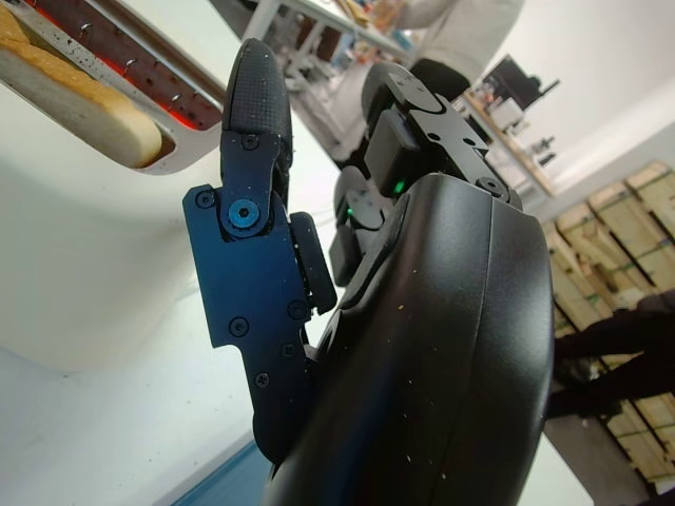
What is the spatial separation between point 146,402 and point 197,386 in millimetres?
32

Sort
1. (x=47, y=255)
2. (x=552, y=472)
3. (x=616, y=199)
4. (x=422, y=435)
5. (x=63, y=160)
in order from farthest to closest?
1. (x=616, y=199)
2. (x=552, y=472)
3. (x=47, y=255)
4. (x=63, y=160)
5. (x=422, y=435)

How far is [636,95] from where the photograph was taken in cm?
242.1

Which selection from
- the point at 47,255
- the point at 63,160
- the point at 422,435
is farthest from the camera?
the point at 47,255

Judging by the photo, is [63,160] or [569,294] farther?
[569,294]

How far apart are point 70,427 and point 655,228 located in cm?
309.3

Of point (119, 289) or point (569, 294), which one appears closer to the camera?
point (119, 289)

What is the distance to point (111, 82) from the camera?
0.117 metres

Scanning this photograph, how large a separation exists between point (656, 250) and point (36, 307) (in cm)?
312.1

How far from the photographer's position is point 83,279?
120 mm

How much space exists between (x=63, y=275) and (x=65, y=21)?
109 mm

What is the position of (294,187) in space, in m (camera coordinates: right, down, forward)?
(-0.043, -0.083, 0.438)

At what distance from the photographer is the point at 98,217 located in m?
0.091

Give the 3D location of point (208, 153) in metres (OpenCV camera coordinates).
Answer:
(-0.043, -0.035, 0.117)

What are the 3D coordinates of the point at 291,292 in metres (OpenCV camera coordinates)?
(-0.008, 0.010, 0.071)

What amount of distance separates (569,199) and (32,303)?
11.315ft

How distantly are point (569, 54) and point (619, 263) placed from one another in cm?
174.6

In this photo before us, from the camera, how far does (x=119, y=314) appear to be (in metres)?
0.148

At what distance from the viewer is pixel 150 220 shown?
95 millimetres

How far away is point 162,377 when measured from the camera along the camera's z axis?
0.207 m

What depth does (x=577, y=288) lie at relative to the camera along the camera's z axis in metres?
2.404

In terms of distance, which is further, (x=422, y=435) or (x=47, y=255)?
(x=47, y=255)

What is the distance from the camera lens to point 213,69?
152mm
